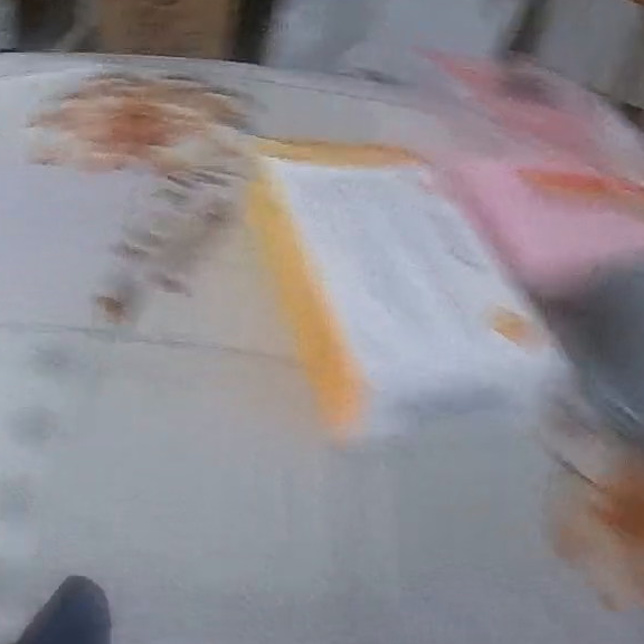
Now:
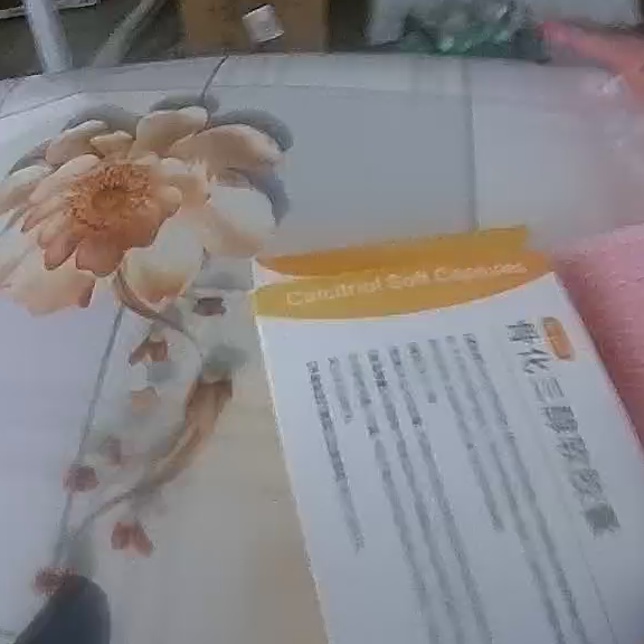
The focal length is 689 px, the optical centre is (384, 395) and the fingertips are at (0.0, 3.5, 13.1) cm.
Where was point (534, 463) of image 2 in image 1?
[427, 236]
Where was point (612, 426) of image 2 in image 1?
[470, 229]
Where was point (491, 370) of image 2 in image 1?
[400, 191]
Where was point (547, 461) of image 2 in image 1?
[434, 237]
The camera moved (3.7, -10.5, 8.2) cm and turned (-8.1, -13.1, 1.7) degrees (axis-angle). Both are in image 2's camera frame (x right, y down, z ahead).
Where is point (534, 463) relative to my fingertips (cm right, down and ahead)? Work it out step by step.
Match in image 1: (427, 236)
Lens distortion: small
Without the rotation = (427, 236) rotated by (8.1, 13.1, -1.7) degrees = (590, 116)
Parallax in y = 116 - 463 = -347 px
Pixels from centre = 116 - 395 = -279 px
Depth = (focal length * move down - pixels from centre * move ahead) / parallax = (689 * (-10.5) - (-279) * 8.2) / (-347) = (-7234.5 - (-2287.8)) / (-347) = -4946.7 / (-347) = 14.3 cm
Right of the camera = (x - centre x) * depth / focal length = (534 - 384) * 14.3 / 689 = 3.1 cm
Down from the camera = (y - centre y) * depth / focal length = (463 - 395) * 14.3 / 689 = 1.4 cm
Offset = (right, down, depth) - fingertips = (3.1, 1.4, 14.3) - (0.0, 3.5, 13.1) = (3.1, -2.1, 1.2) cm
Between the fingers? no
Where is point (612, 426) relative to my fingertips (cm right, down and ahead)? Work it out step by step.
Match in image 1: (470, 229)
Lens distortion: small
Without the rotation = (470, 229) rotated by (8.1, 13.1, -1.7) degrees = (639, 103)
Parallax in y = 103 - 426 = -323 px
Pixels from centre = 103 - 395 = -292 px
Depth = (focal length * move down - pixels from centre * move ahead) / parallax = (689 * (-10.5) - (-292) * 8.2) / (-323) = (-7234.5 - (-2394.4)) / (-323) = -4840.1 / (-323) = 15.0 cm
Right of the camera: about 5.2 cm
Down from the camera: about 0.7 cm
Offset = (right, down, depth) - fingertips = (5.2, 0.7, 15.0) - (0.0, 3.5, 13.1) = (5.2, -2.8, 1.9) cm
Between the fingers? no
